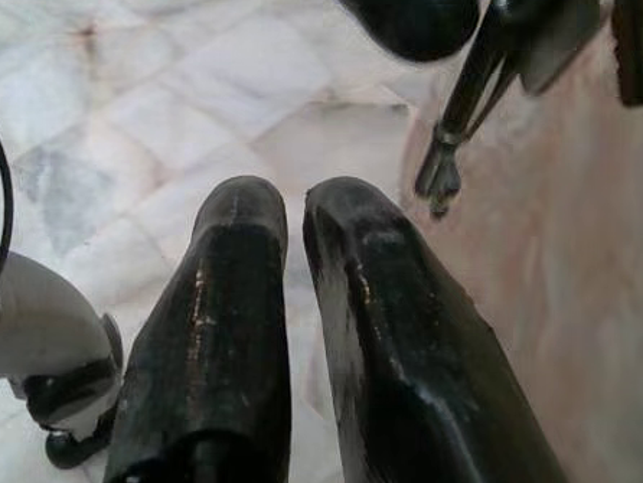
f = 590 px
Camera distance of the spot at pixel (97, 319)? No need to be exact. 19 inches.
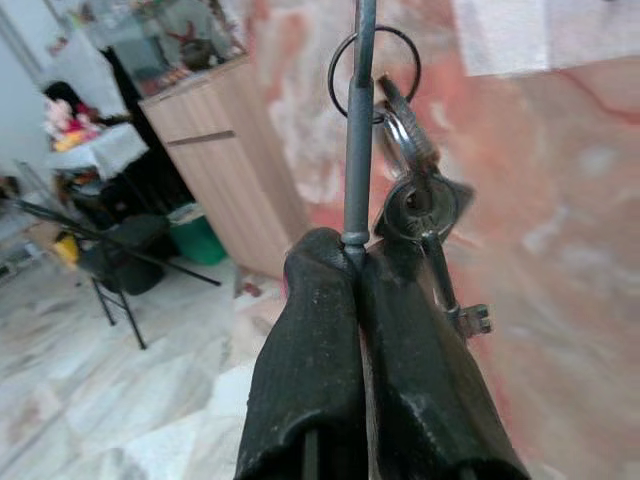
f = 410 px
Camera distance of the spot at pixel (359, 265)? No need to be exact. 3 inches.
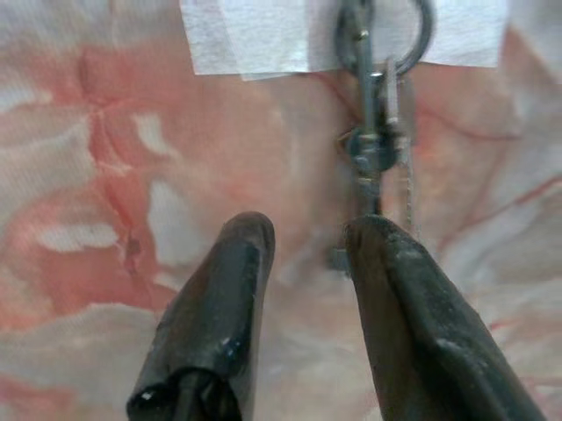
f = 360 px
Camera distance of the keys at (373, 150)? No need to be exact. 5 inches.
